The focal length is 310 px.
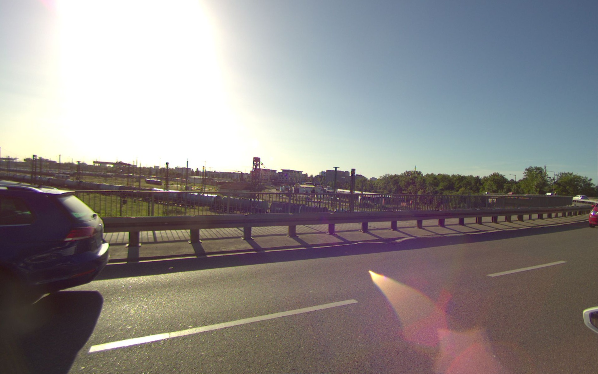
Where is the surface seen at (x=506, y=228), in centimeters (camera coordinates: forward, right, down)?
(1201, 804, 149)

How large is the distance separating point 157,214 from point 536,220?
56.7 ft

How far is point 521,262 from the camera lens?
6.33 m

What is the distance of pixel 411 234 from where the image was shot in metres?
9.60

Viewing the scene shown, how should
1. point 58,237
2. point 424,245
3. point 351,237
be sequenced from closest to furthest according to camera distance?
point 58,237, point 424,245, point 351,237

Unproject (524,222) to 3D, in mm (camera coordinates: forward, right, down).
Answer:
(14065, 10246, 1440)

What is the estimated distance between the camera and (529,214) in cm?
1716

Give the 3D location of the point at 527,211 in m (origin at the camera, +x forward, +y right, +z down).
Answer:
(18.29, 13.49, 1.27)

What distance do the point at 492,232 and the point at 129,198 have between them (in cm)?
1132

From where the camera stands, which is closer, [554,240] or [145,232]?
[145,232]

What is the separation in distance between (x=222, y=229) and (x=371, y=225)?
16.7 feet

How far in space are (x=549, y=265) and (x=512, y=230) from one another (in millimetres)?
6057

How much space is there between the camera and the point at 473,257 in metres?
6.72

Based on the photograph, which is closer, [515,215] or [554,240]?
[554,240]

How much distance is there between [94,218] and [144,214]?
0.55 meters

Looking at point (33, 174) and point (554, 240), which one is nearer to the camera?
point (554, 240)

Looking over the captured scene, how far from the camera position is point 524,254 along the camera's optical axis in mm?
7165

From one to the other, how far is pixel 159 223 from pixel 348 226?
7042mm

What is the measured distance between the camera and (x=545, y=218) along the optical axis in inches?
624

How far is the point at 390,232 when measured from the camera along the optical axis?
9672mm

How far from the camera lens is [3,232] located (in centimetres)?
330

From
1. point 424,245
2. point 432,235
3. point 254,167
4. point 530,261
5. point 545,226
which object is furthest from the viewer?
point 254,167

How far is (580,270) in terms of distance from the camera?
5787mm
